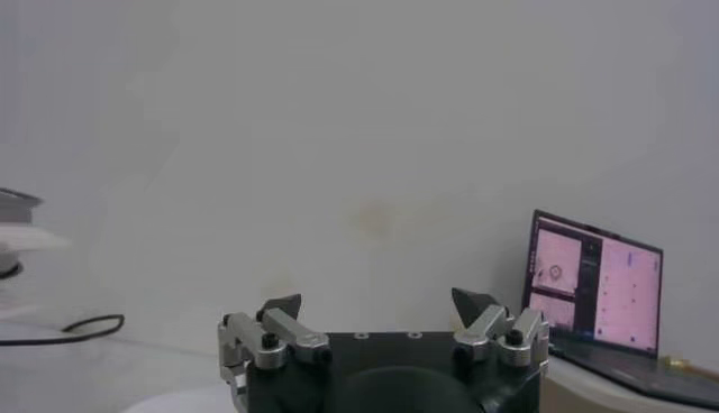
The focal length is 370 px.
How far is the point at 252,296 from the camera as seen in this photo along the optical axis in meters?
0.70

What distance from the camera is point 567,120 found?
0.89 meters

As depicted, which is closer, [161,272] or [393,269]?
[161,272]

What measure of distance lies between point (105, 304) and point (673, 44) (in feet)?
4.76

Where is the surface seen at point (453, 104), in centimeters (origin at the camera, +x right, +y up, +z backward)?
(20.1, 24.0, -81.9)

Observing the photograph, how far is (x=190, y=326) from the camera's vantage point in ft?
2.21

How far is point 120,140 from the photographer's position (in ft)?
2.19

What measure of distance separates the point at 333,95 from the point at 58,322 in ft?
2.10

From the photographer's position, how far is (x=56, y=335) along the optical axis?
23.11 inches

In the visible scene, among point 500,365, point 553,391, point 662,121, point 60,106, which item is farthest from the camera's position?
point 662,121

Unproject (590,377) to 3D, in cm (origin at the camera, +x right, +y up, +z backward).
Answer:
(30.9, -22.3, -49.7)

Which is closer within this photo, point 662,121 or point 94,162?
point 94,162

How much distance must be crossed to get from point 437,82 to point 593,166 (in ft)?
1.47

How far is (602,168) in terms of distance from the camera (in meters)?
0.91

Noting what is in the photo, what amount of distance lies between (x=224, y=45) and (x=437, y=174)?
50.4 cm

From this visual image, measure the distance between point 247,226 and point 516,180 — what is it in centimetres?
60.0

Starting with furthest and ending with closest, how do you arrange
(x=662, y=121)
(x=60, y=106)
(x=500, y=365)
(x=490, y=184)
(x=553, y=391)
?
(x=662, y=121)
(x=490, y=184)
(x=60, y=106)
(x=553, y=391)
(x=500, y=365)

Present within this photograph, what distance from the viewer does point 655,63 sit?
37.73 inches

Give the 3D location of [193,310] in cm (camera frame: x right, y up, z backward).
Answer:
(-31.0, -17.8, -67.7)

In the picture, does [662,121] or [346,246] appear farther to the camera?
[662,121]

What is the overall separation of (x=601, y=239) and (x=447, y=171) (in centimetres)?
35.3

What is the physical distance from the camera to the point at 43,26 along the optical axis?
0.65 m

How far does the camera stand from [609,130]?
3.015ft
